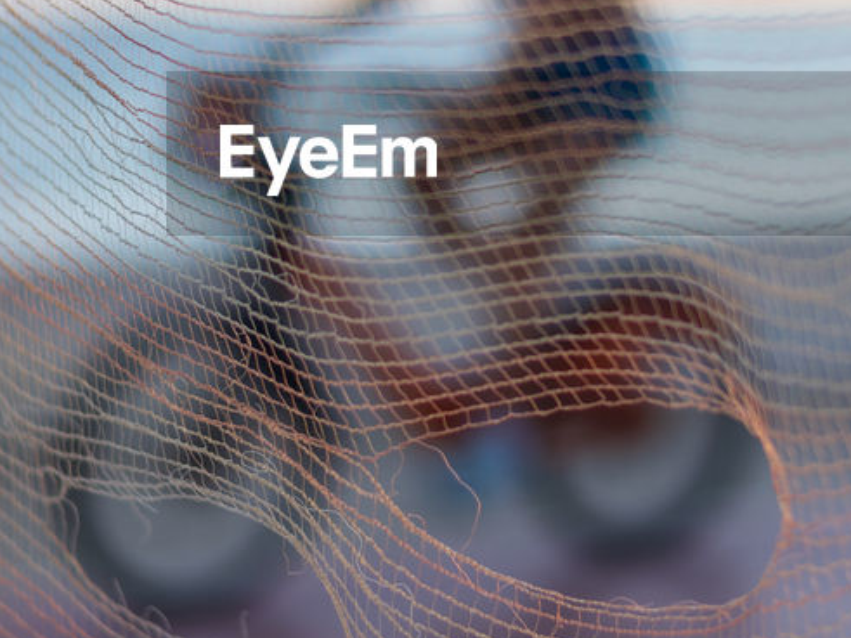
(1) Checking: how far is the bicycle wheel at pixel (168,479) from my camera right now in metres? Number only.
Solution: 4.37
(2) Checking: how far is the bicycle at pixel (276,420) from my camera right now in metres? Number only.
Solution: 4.12
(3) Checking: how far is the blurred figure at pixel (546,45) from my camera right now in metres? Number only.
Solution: 4.64
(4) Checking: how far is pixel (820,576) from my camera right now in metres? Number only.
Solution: 3.93
